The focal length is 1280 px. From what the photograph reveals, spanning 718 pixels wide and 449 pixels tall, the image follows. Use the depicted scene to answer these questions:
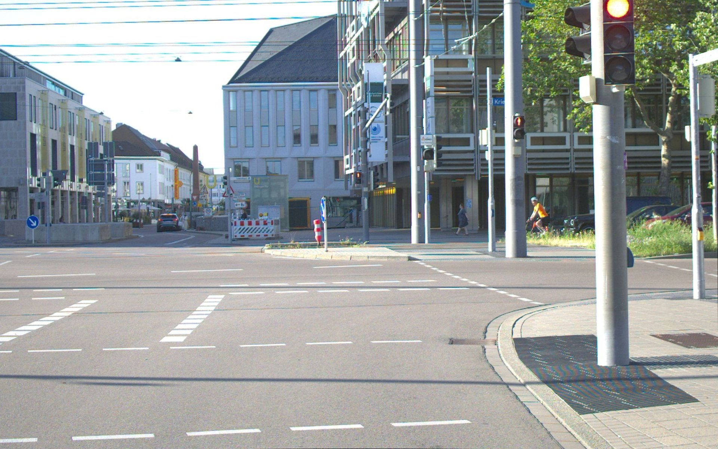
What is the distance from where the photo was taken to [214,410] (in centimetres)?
934

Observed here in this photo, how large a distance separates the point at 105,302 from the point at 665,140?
2076 inches

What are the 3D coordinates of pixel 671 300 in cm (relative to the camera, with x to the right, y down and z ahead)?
(460, 117, 1870)

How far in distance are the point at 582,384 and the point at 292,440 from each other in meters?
3.23

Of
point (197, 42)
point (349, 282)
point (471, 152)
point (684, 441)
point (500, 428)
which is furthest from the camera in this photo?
point (471, 152)

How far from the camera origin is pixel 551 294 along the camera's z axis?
66.9 feet

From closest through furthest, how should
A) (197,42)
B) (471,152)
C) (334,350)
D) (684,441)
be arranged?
(684,441)
(334,350)
(197,42)
(471,152)

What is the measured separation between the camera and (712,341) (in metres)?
13.3

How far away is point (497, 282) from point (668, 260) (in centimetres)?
704

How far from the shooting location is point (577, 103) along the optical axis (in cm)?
6741

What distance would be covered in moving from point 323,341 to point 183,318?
3.45m

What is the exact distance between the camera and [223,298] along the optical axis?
64.6 ft

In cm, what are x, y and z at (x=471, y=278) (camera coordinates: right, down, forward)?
(213, 107, 2379)

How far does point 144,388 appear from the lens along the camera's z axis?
10395 millimetres

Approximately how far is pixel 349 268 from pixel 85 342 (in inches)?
521

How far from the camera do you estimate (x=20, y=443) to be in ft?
26.3

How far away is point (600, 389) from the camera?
10271 millimetres

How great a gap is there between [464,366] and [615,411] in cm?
276

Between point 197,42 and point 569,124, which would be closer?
point 197,42

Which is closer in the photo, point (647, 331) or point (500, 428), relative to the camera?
point (500, 428)

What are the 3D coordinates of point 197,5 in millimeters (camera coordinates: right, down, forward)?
(-4253, -5670, 34155)

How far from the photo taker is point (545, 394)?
1023 centimetres

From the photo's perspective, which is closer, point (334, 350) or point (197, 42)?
point (334, 350)
